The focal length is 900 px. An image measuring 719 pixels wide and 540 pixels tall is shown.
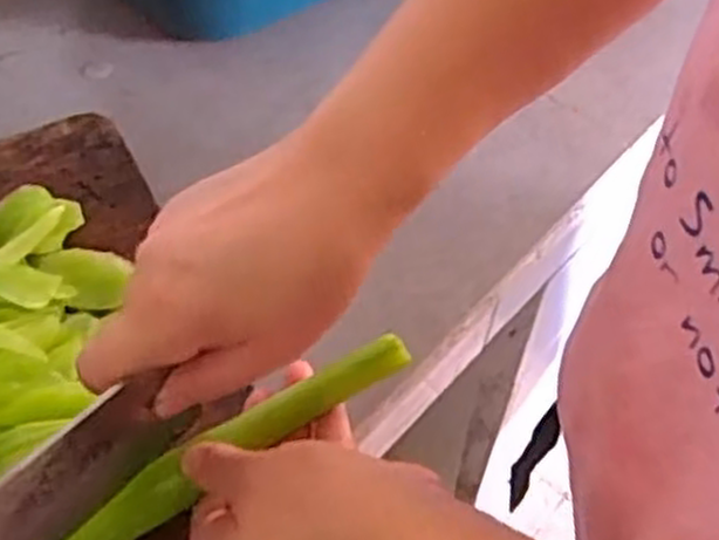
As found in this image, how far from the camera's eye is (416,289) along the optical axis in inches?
20.36

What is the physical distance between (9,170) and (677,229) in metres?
0.400

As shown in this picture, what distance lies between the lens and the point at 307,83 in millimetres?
620

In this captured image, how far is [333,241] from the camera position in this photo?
0.336 metres

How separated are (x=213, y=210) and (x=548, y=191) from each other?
0.920 ft

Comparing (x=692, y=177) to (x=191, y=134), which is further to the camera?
(x=191, y=134)

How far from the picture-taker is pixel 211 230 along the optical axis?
33.5 cm

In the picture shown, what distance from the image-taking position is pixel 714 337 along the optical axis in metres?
0.243

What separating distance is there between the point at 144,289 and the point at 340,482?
3.86 inches

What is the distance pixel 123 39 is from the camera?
24.89 inches

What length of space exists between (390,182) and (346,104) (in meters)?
0.034

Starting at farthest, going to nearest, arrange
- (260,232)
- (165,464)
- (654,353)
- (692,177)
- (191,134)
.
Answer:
(191,134), (165,464), (260,232), (654,353), (692,177)

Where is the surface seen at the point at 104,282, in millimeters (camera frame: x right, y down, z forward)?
(-131, 6, 483)

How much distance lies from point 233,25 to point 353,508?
1.403 ft

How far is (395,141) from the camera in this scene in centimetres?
33.7

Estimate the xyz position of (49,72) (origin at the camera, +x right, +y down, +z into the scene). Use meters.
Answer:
(-0.204, -0.132, 0.610)

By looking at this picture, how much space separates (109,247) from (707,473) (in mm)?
349

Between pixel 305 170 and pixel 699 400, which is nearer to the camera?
pixel 699 400

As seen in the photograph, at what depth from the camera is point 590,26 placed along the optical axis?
35.4cm

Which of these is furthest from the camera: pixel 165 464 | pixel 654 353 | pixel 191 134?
pixel 191 134

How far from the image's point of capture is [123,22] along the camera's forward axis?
0.640 m

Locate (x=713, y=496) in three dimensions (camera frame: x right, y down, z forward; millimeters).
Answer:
(97, 62, 243)

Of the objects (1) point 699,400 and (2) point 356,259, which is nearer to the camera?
(1) point 699,400
